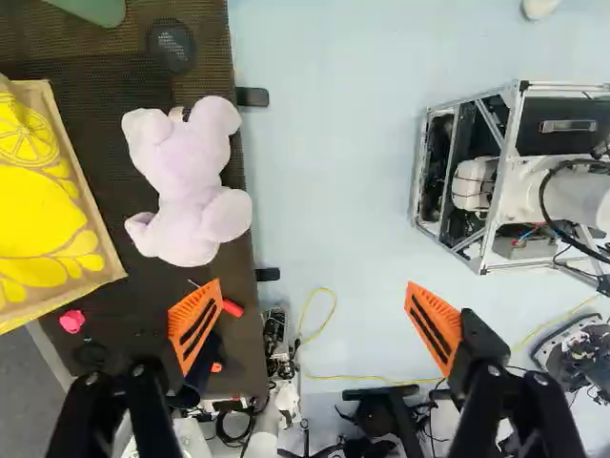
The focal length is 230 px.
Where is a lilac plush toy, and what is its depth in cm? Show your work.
Position in the image: (190, 181)
Edges: (175, 110), (195, 266)
Size in the image = sqrt((195 - 175)^2 + (266 - 110)^2) = 157 px
Physical size: about 26.3 cm
Distance = focal length * physical size / size in the image = 230 * 26.3 / 157 = 38.5 cm
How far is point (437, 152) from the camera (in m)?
1.02
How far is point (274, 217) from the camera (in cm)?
117.7
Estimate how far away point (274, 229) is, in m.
1.20
